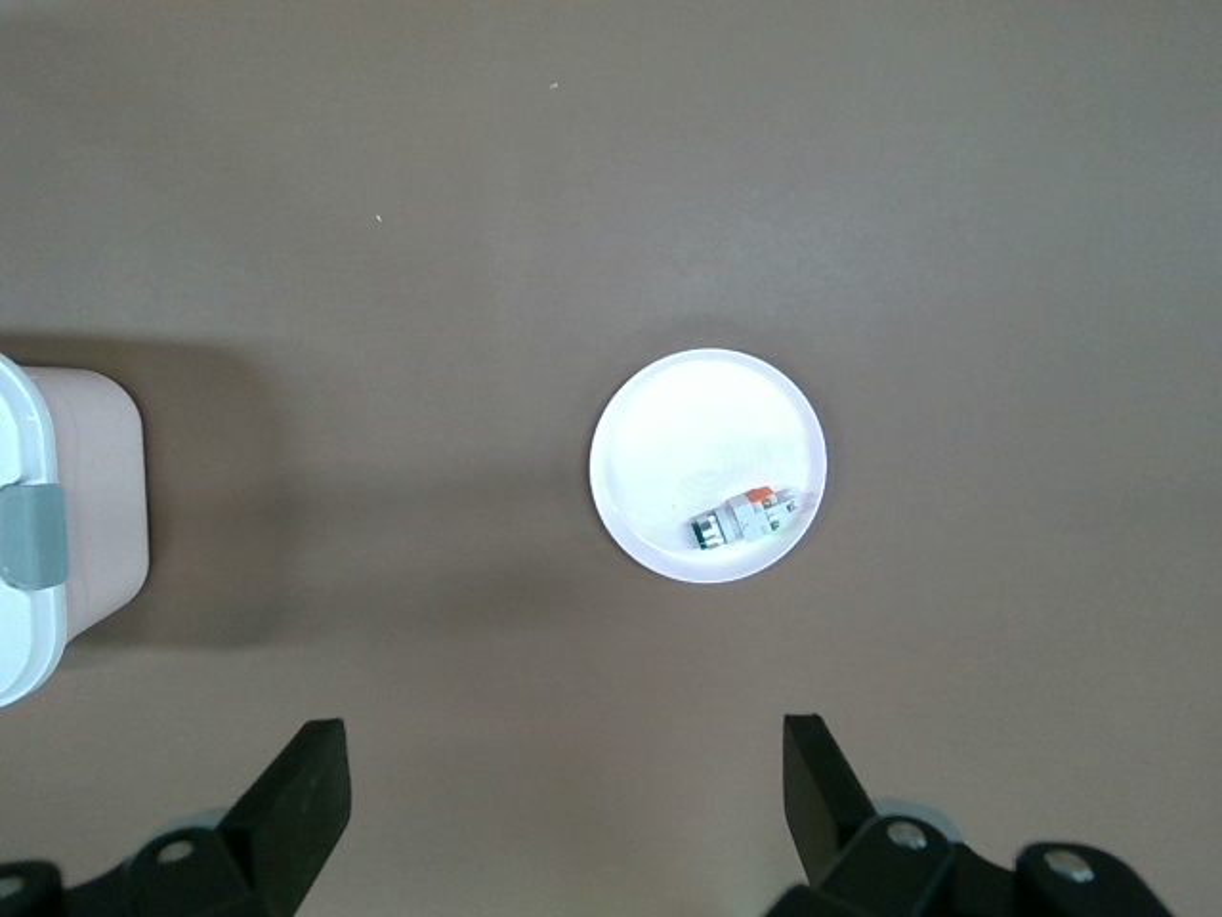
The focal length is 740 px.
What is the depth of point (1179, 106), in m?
0.55
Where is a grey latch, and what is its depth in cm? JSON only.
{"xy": [31, 507], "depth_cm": 44.4}
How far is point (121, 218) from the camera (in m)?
0.57
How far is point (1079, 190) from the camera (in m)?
0.56
